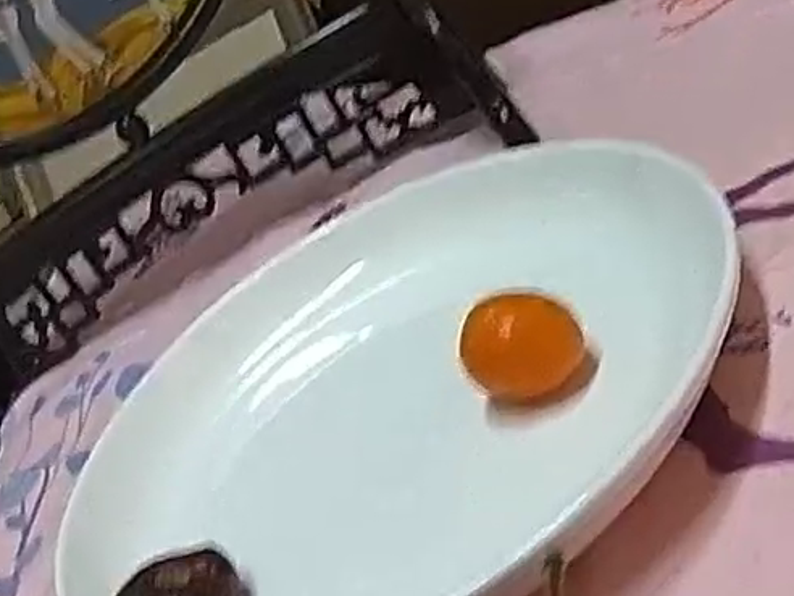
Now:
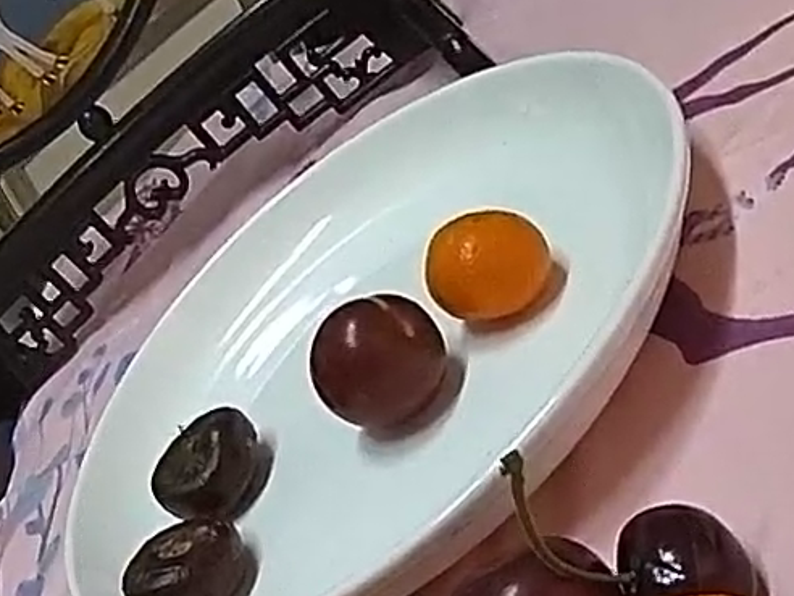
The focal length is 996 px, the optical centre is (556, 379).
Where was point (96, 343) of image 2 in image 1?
[98, 348]
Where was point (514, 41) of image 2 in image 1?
[560, 116]
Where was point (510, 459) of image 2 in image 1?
[539, 547]
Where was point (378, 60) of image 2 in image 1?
[422, 113]
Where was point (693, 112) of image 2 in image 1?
[741, 221]
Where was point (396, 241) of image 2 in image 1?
[423, 302]
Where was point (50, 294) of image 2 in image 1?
[59, 292]
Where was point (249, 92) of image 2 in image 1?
[289, 125]
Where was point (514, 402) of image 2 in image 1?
[534, 487]
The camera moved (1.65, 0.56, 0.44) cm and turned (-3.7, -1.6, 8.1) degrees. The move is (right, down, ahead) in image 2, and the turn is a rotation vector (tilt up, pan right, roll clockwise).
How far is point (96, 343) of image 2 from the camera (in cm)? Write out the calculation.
In image 1: (98, 348)
Lens distortion: too large to triangulate
Depth by eye ~ 56.1 cm
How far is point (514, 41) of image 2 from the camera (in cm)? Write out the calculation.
In image 1: (560, 116)
Lens distortion: too large to triangulate
Depth by eye ~ 50.1 cm
